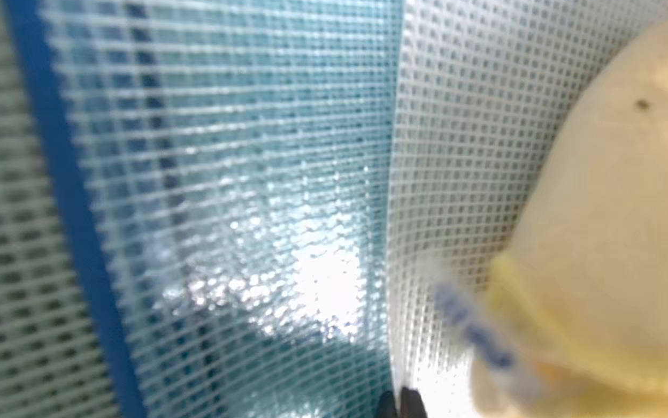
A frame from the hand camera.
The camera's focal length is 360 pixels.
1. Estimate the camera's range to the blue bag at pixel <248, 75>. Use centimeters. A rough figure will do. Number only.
6
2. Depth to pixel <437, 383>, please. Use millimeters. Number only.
101
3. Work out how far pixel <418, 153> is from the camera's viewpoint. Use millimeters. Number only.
77
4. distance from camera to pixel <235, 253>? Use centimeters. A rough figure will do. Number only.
7
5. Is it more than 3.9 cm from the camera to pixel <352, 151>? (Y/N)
Y
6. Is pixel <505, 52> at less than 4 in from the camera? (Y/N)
Y
